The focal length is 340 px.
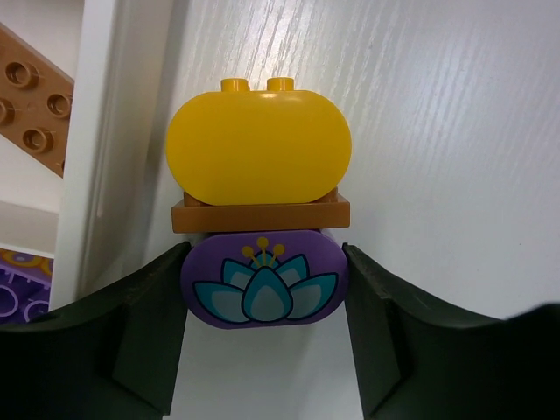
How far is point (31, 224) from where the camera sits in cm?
12.7

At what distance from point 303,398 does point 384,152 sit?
129 millimetres

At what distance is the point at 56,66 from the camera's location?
0.126 metres

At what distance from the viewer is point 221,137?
0.374 feet

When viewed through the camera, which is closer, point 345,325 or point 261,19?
point 261,19

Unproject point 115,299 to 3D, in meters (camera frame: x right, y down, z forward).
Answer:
(-0.043, 0.023, 0.087)

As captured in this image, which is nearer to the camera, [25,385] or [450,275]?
[25,385]

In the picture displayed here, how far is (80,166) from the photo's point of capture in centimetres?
8.4

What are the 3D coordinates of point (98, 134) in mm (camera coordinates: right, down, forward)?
(-46, -19, 84)

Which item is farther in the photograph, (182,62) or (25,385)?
(182,62)

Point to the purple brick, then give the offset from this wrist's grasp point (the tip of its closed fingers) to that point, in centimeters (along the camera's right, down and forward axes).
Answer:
(263, 290), offset (-0.1, 1.1, -2.2)

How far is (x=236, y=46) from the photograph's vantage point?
0.445 feet

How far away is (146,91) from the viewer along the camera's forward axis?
0.120 m

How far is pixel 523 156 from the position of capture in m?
0.152

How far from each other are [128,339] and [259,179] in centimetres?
6.2

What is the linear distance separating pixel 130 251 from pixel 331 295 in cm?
9.0

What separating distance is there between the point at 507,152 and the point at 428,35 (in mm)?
63

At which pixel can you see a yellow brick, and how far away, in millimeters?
(260, 141), 115 millimeters

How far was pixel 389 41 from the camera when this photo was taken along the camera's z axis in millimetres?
138
